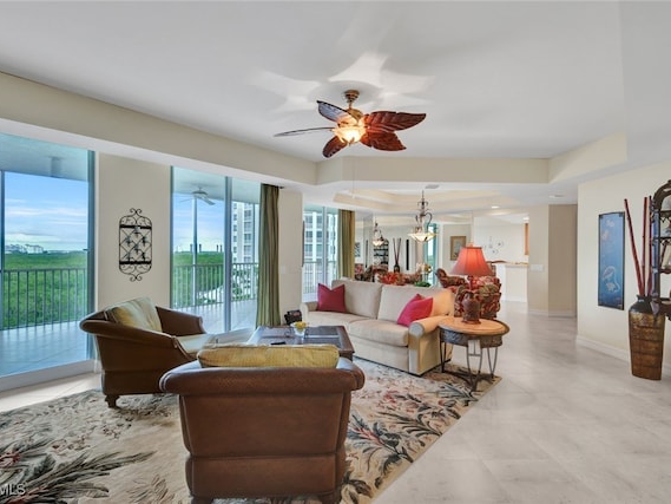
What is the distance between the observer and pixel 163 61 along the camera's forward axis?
2.53m

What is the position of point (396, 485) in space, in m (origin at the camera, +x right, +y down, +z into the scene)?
(0.37, 1.41, 2.08)

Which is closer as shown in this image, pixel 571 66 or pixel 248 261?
pixel 571 66

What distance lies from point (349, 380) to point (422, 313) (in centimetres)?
245

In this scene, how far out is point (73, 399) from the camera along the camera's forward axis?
3.09 meters

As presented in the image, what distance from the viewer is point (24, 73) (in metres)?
2.71

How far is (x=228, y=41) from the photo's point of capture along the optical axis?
2280mm

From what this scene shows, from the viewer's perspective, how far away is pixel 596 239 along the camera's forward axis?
5.14 metres

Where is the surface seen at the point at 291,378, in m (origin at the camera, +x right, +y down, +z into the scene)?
(-0.22, 0.62, 1.66)

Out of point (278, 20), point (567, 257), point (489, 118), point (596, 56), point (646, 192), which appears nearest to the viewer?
point (278, 20)

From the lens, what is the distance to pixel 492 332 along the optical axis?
338 cm

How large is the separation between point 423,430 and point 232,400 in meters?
1.73

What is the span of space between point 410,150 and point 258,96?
8.17ft

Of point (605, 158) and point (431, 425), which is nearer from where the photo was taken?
point (431, 425)

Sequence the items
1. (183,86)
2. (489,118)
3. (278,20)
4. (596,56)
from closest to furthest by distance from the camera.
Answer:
(278,20) < (596,56) < (183,86) < (489,118)

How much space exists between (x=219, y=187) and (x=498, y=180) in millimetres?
4298

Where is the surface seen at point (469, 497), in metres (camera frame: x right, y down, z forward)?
(0.77, 1.41, 2.00)

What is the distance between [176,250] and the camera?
4.70 metres

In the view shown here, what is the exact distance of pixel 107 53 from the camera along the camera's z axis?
241 centimetres

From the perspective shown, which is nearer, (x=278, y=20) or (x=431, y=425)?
(x=278, y=20)

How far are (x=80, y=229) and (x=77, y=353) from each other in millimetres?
1456

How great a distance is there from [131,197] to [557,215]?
321 inches

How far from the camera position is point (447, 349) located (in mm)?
4221
